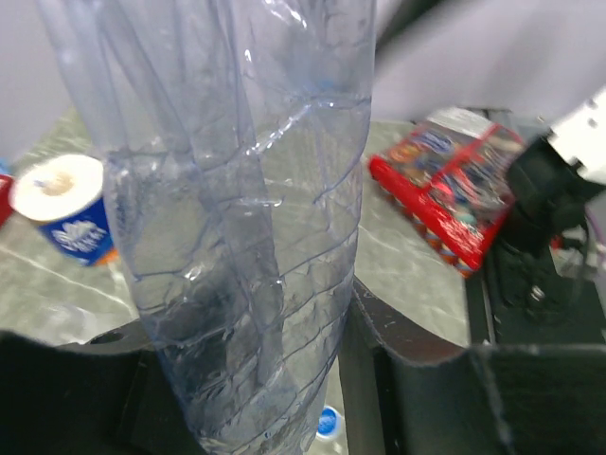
> If I'm looking through this camera, how far away is the spot at x=20, y=250?
About 50.1 centimetres
> What's the range from the camera to the spot at x=67, y=111?
About 69.4 centimetres
> Please verify whether the lens is less than 30 centimetres from the spot at x=518, y=39.
No
> the depth at the spot at x=585, y=286?
About 44.4 centimetres
> From the camera's viewpoint, is the spot at x=304, y=322 closer in than the spot at x=458, y=309?
Yes
> How far from the camera would you say the spot at x=301, y=419 is?
About 10.9 centimetres
> How far is it from the spot at x=585, y=286 over to the spot at x=518, y=39?
About 38.2 centimetres
